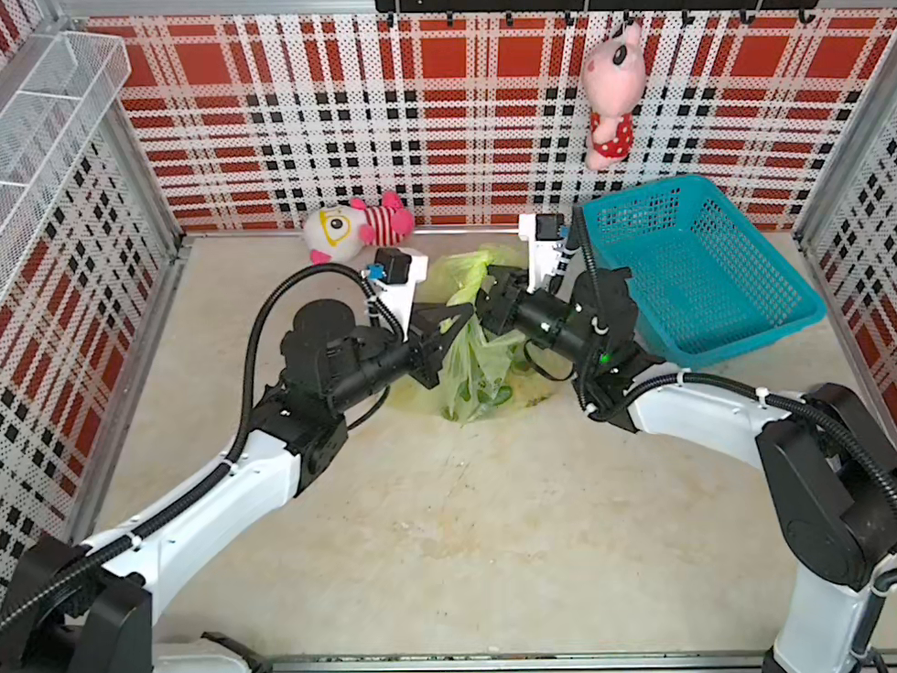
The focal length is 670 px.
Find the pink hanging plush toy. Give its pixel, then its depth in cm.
(611, 72), 92.1 cm
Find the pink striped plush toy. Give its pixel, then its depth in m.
(384, 226), 1.166 m
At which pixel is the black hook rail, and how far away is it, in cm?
(743, 2), 89.4 cm
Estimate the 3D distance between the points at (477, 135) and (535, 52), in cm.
18.1
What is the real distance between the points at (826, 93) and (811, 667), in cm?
83.1
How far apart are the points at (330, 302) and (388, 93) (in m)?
0.545
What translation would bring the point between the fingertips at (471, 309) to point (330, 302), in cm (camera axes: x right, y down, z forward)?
-13.5, -0.9, -13.3
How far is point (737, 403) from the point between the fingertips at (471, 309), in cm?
30.5
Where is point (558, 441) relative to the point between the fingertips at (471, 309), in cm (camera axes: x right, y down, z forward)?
12.9, 19.4, 20.2
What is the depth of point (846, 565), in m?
0.489
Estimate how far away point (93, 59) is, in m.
0.968
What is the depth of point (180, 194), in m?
1.213
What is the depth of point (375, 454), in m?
0.963
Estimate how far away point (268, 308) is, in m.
0.696
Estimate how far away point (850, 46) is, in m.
0.987
